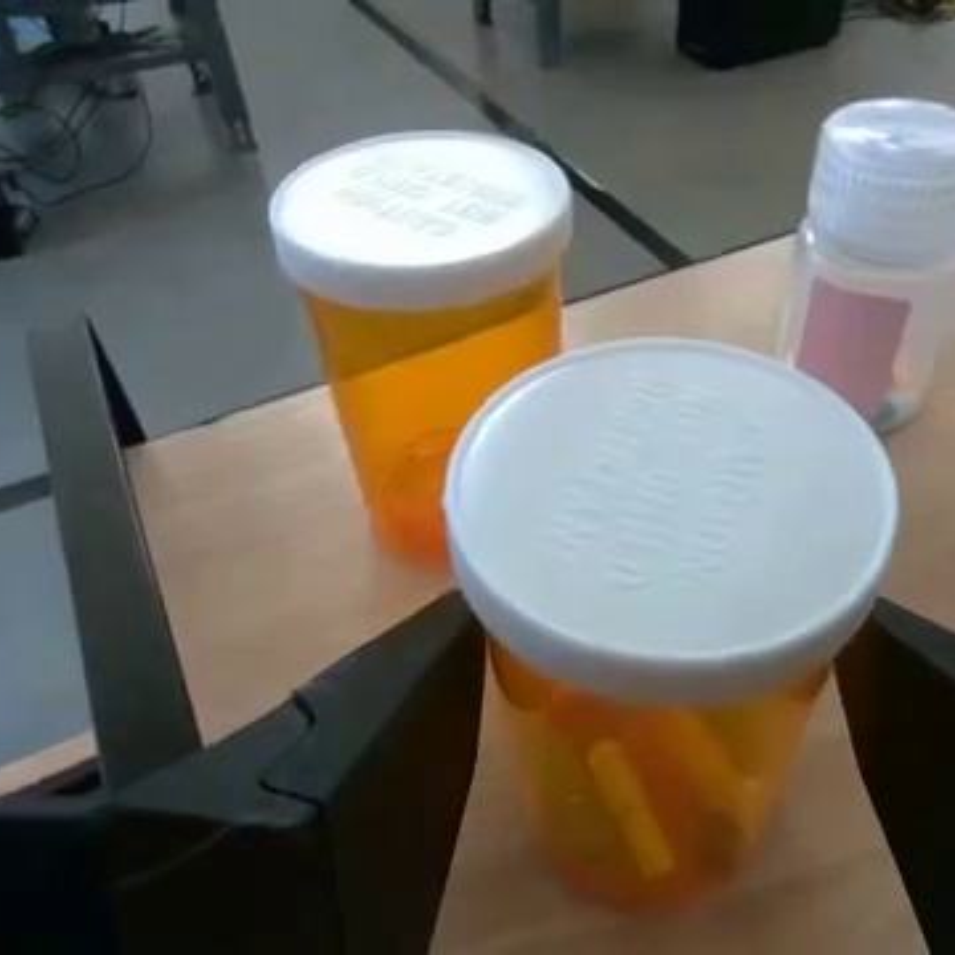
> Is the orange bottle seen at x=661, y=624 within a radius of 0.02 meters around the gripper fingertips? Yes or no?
No
